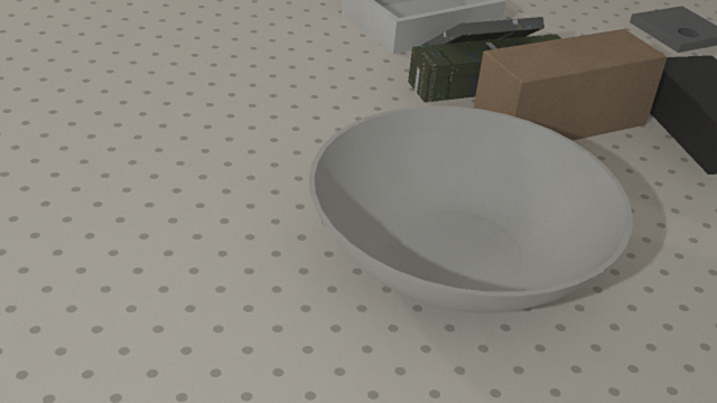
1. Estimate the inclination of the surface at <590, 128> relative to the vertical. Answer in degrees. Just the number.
0
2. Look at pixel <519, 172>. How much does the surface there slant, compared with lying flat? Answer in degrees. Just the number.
49
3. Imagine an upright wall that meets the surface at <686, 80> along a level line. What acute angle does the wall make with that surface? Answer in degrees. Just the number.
90
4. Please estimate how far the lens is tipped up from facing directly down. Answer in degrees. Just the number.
54
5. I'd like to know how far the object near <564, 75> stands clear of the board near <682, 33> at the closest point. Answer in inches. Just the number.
4.6
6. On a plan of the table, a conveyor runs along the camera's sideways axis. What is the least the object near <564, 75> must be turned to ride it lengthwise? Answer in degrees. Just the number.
26
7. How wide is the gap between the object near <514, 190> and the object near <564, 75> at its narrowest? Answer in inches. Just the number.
1.2
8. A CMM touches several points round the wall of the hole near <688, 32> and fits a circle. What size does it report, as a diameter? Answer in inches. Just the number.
0.7
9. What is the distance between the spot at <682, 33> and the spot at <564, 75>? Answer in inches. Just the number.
10.0
